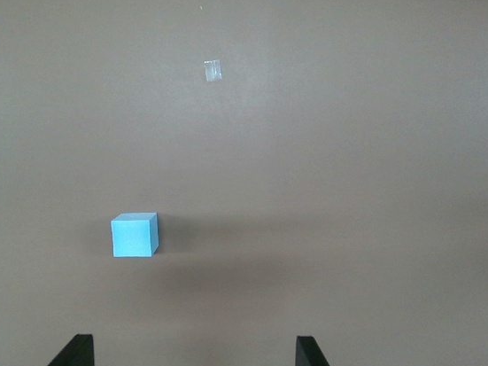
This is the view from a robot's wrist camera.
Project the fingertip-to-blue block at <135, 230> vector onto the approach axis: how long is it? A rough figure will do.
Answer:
37 centimeters
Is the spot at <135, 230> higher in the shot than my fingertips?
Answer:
Yes
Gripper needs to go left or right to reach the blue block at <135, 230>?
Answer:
Left
